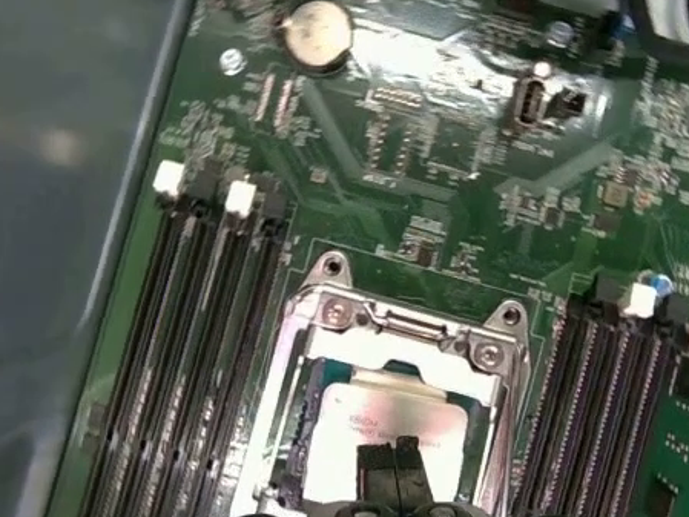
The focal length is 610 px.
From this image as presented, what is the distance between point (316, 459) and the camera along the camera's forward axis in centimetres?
17.7

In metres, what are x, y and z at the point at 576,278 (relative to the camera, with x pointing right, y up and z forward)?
(0.070, -0.006, 0.184)

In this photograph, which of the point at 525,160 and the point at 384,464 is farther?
the point at 525,160

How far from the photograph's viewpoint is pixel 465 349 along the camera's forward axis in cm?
18.1

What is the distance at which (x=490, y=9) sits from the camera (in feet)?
0.601

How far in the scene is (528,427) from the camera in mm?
183

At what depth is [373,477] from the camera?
13.9 centimetres

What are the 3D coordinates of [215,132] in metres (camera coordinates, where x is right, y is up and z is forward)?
(-0.039, 0.038, 0.184)

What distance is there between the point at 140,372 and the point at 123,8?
0.102 meters

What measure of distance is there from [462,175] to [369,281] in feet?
0.141

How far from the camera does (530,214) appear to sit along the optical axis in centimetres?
18.4

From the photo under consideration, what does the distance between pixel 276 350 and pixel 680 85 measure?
0.148 metres

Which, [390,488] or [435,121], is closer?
[390,488]

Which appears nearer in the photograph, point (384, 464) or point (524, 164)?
point (384, 464)

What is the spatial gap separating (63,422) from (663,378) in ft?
0.583

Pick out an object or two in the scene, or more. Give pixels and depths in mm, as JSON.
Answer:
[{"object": "round coin battery", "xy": [318, 34], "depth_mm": 178}, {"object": "green board", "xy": [421, 160], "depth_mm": 184}, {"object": "cpu", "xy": [372, 422], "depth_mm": 177}]

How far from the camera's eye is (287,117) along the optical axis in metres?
0.184

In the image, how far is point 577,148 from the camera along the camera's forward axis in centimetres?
18.4
